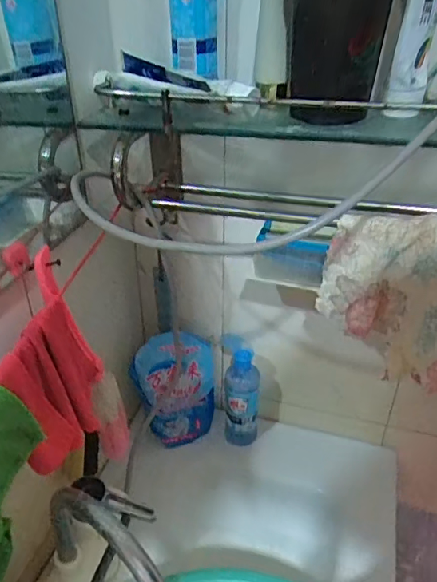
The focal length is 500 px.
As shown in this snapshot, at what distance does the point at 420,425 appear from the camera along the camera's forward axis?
72.7 centimetres

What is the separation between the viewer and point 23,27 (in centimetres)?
55.7

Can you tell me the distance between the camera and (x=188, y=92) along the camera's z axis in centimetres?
47.5

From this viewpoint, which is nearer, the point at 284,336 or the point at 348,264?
the point at 348,264

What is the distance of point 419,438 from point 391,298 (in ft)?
0.992

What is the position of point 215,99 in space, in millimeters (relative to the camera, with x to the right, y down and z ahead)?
(-4, -174, 473)

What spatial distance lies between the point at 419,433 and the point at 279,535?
0.809ft

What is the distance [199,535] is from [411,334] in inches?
17.06

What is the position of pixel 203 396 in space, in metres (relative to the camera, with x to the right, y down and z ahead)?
(-0.024, 0.160, 0.751)

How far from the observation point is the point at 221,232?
2.187 feet

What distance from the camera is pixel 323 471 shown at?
0.731m

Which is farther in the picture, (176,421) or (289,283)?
(176,421)

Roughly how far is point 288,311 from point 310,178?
0.191 metres

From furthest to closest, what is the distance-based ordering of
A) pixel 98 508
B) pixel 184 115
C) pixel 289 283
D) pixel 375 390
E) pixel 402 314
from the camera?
pixel 375 390 → pixel 289 283 → pixel 402 314 → pixel 184 115 → pixel 98 508

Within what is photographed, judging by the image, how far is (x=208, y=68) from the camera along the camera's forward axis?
52.6cm

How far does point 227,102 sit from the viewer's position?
1.553 feet

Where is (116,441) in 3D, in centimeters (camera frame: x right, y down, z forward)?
(-12.5, 18.5, 59.4)

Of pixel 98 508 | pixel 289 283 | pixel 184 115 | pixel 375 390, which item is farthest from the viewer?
pixel 375 390

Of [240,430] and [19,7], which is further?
[240,430]

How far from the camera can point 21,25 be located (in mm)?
556

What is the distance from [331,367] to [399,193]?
263mm

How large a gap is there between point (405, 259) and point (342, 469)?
366 millimetres

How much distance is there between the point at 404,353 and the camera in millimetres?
556
